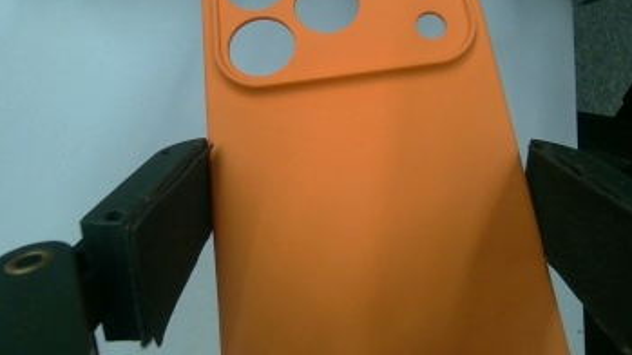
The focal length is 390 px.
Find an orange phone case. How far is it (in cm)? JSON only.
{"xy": [366, 183], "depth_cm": 8.5}
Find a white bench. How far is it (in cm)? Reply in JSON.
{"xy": [58, 75], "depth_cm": 26.7}
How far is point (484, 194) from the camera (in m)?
0.084
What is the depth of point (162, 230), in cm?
6.8
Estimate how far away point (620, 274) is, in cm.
6.1
